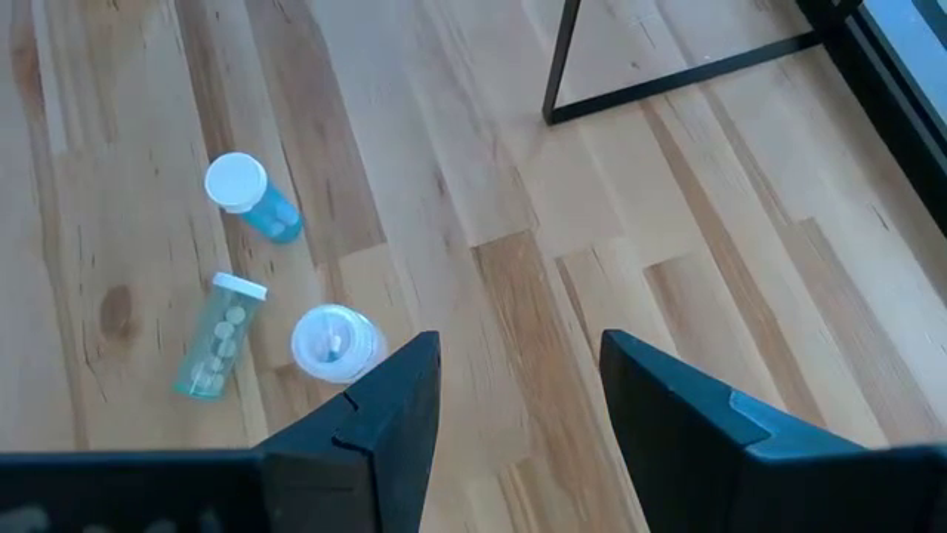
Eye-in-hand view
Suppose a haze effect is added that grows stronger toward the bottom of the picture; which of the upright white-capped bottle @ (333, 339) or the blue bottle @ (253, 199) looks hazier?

The upright white-capped bottle.

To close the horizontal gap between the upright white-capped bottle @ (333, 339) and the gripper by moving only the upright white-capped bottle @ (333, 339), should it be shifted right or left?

Right.

